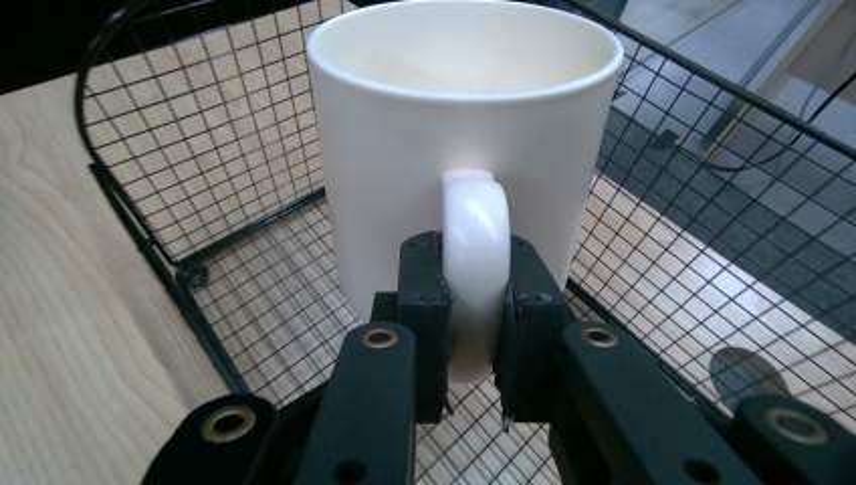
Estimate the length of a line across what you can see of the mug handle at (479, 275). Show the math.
Real size ≈ 1.1 cm
Edge pixels: (445, 275), (507, 275)
Size in pixels = 507 - 445 = 62 px
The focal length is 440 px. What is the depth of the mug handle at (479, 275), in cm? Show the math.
Distance from the camera = focal length · real size / size in pixels = 440 · 1.1 / 62 = 7.8 cm
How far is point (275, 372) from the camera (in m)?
0.250
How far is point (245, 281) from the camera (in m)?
0.282
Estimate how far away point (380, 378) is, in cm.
6.1
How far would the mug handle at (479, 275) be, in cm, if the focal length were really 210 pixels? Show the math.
Distance from the camera = focal length · real size / size in pixels = 210 · 1.1 / 62 = 3.7 cm
